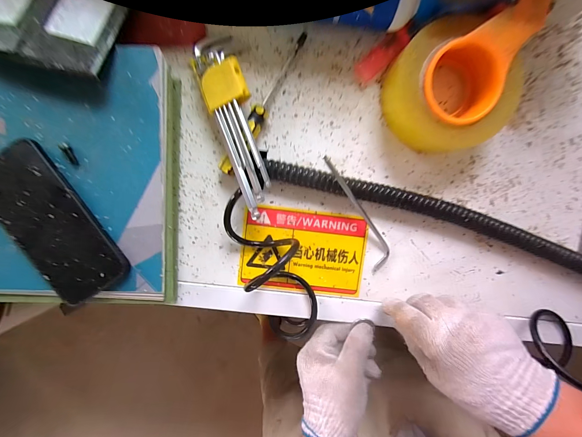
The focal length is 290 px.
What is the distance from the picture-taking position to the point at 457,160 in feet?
1.134

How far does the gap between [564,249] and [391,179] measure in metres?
0.223

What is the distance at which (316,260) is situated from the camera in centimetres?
35.2

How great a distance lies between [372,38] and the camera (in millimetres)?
328

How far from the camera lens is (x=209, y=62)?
31.3 centimetres

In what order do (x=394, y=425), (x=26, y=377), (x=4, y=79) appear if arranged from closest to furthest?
(x=4, y=79)
(x=394, y=425)
(x=26, y=377)

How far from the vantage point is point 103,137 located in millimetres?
295

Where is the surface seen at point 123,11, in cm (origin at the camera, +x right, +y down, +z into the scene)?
(-16.8, -20.8, 29.1)

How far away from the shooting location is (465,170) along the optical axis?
0.348 meters

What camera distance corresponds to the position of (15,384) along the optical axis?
3.732 ft

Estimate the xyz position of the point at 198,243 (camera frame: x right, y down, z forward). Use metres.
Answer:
(-0.111, 0.030, 0.347)

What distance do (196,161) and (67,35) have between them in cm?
15.9

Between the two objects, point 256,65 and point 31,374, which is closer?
point 256,65

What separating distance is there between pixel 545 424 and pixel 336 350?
0.194 meters

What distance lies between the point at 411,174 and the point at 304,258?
163mm

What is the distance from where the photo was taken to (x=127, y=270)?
0.994ft

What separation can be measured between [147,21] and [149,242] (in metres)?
0.230

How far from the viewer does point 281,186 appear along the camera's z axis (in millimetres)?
343

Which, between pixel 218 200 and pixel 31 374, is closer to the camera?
pixel 218 200

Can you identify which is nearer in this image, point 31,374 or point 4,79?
point 4,79

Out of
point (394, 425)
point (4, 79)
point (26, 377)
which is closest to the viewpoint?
point (4, 79)

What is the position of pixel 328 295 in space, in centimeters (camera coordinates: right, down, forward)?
(4.6, 9.5, 35.6)

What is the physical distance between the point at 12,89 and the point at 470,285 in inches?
21.60
